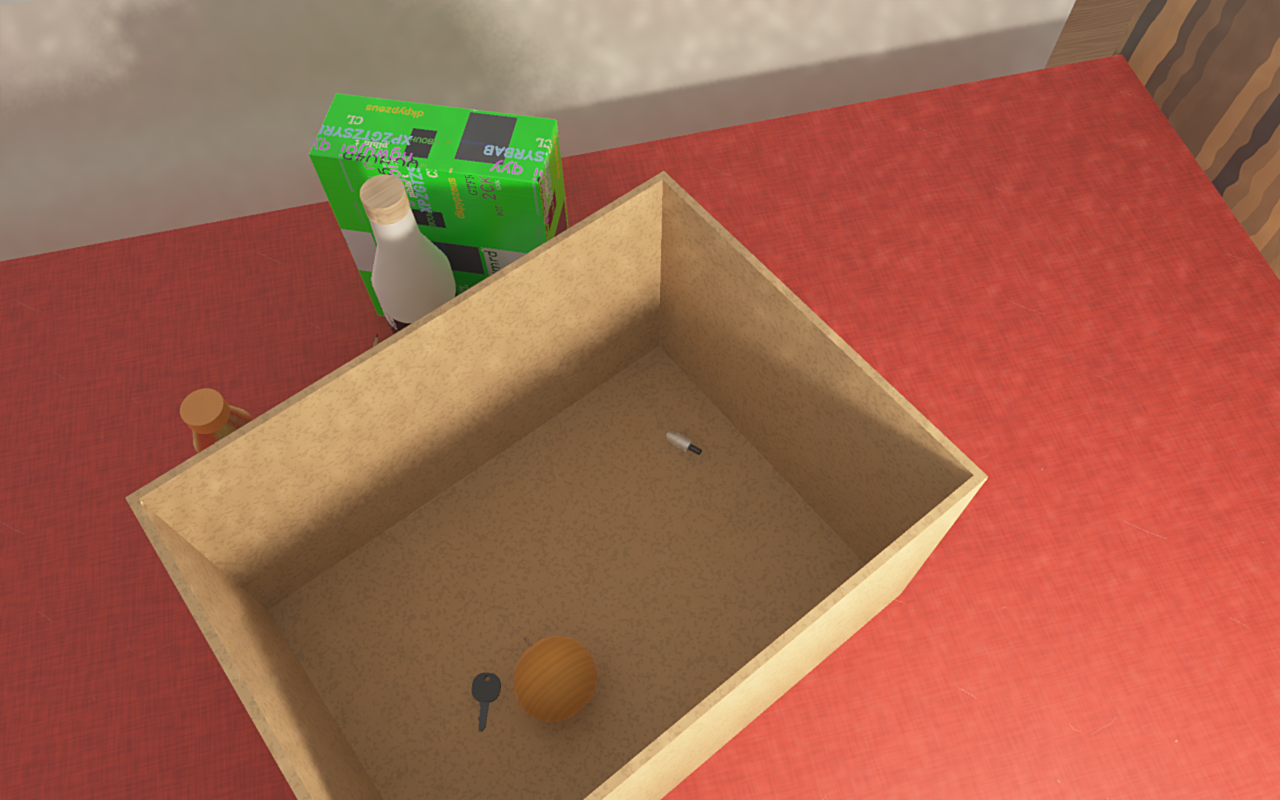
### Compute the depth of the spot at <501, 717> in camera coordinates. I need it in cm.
Approximately 70.5 centimeters

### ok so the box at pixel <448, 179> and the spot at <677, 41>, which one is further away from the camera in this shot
The spot at <677, 41>

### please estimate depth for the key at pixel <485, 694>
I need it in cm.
Approximately 70.9 centimeters

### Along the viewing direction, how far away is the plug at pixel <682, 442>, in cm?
Approximately 80.2 centimeters

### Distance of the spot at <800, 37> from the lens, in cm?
Approximately 107.9 centimeters

